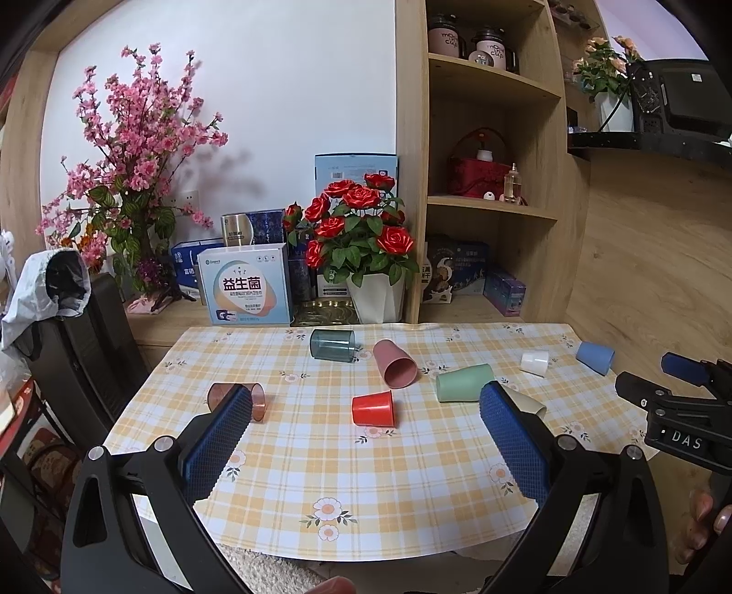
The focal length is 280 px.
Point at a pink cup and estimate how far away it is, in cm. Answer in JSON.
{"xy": [395, 374], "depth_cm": 58.2}
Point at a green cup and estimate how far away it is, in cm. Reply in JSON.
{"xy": [463, 384], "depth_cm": 48.4}
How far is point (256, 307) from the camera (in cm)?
81.6
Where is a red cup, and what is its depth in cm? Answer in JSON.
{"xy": [374, 409], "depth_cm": 43.5}
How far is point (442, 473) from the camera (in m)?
0.364
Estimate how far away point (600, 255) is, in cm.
59.8
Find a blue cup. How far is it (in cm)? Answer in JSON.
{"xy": [598, 357], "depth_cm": 53.0}
